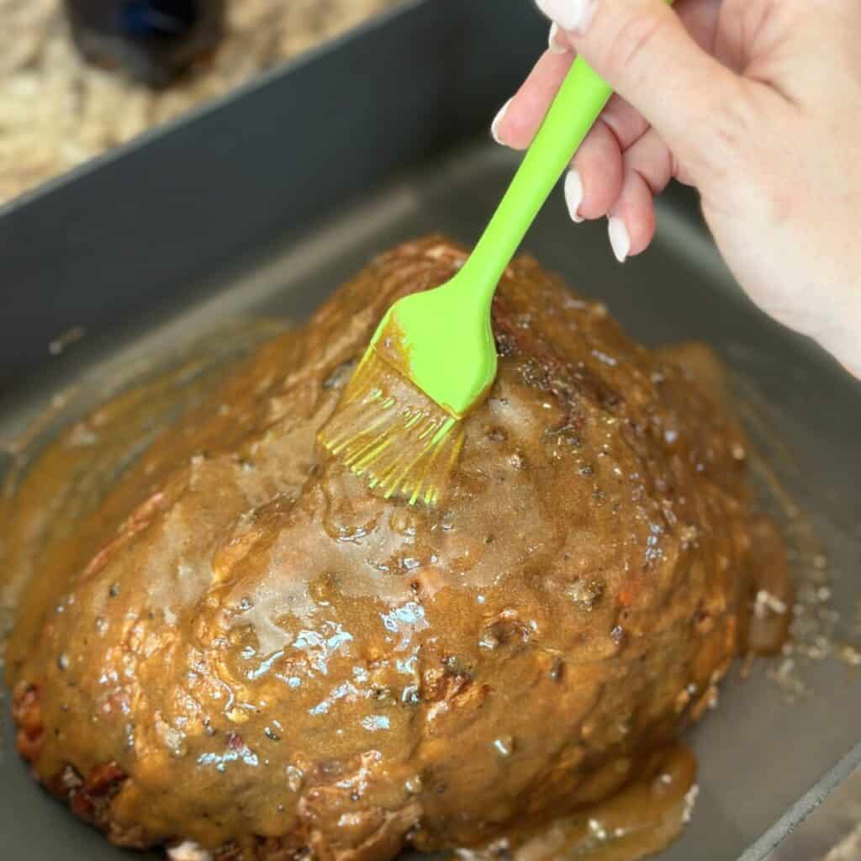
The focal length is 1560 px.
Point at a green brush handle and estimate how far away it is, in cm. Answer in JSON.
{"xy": [538, 174], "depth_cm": 43.7}
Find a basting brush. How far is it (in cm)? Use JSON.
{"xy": [451, 329], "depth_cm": 45.6}
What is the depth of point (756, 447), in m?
0.618
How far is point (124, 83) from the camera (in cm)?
65.8
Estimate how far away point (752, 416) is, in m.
0.628
